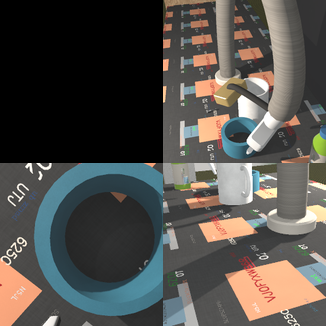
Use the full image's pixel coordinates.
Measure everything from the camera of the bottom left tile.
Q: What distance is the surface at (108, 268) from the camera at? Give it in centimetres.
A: 15.9 centimetres
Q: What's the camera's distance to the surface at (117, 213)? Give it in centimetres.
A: 15.5 centimetres
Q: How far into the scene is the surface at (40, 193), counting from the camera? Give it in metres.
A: 0.160 metres
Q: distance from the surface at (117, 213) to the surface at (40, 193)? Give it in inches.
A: 2.5 inches
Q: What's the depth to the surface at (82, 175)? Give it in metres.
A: 0.109 metres
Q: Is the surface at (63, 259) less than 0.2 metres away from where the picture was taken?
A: yes
